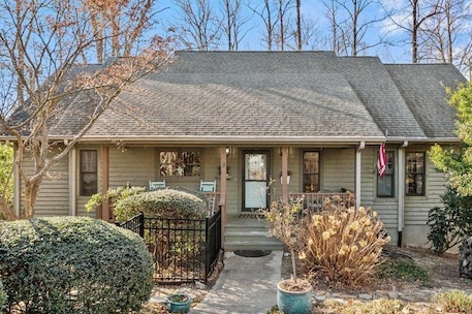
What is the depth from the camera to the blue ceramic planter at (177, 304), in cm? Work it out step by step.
Edges: (166, 302), (191, 302)
Real span across the line of sight: about 36.8 cm
Apparent span = 191 - 166 = 25 px
Focal length: about 360 px
Depth = focal length * real span / apparent span = 360 * 36.8 / 25 = 529.9 cm
